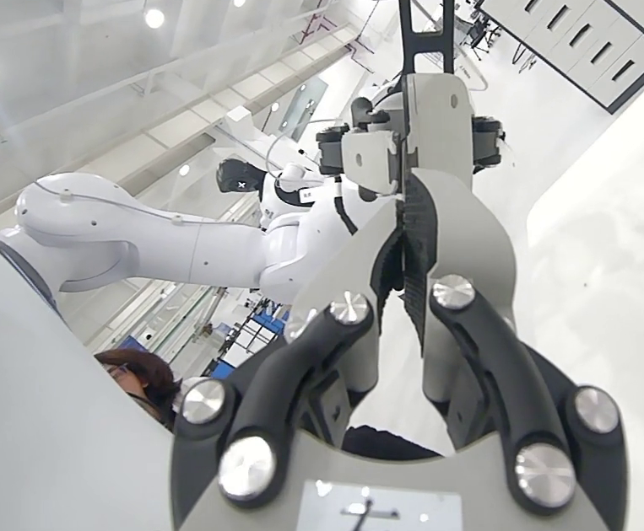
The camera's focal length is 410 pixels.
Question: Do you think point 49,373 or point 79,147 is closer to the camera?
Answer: point 49,373

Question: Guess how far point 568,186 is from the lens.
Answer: approx. 0.443 metres

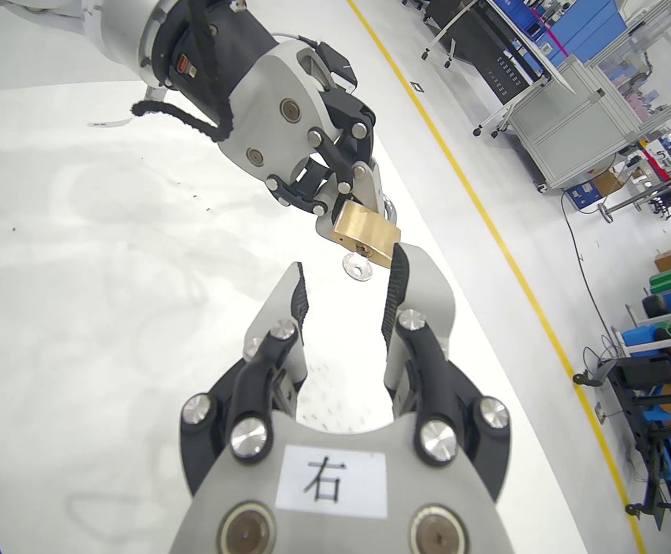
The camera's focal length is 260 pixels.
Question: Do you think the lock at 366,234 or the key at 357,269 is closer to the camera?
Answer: the lock

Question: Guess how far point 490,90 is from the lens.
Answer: approx. 3.020 metres

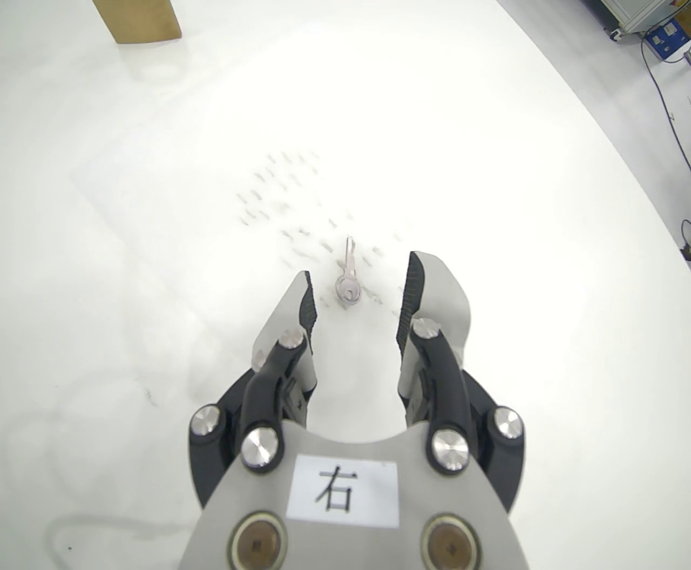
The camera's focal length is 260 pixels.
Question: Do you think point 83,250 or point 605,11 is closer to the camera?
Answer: point 83,250

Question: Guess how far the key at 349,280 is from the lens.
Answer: approx. 0.156 metres

